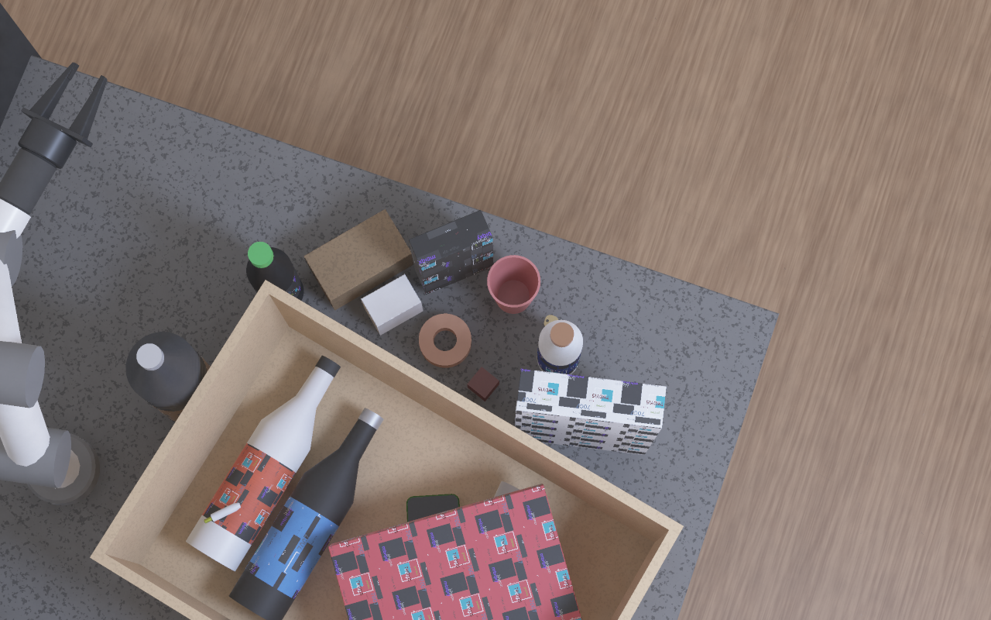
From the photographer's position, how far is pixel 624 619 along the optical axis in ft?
7.12

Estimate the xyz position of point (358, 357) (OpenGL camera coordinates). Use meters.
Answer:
(-0.177, -0.062, -2.342)

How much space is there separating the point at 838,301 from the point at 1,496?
4.993ft

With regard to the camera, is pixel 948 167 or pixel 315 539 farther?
pixel 948 167

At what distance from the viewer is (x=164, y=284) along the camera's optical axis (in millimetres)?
2480

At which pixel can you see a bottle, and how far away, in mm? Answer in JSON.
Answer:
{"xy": [560, 347], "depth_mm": 2301}

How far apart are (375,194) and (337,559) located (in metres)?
0.53

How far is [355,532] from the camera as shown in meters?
2.41

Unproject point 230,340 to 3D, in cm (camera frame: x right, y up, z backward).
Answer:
(-32.9, -3.8, -224.0)

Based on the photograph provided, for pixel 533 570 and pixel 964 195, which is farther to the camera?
pixel 964 195

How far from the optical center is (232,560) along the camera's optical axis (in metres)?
2.34

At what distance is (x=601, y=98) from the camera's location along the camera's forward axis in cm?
329.2

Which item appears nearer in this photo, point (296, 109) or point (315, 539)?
point (315, 539)

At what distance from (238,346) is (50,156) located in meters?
0.33

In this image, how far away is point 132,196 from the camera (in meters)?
2.50

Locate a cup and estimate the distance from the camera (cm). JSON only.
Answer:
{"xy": [513, 283], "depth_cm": 247.4}

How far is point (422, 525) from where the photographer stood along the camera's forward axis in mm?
2285

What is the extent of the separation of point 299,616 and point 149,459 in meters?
0.29

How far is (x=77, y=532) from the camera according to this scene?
7.918 feet
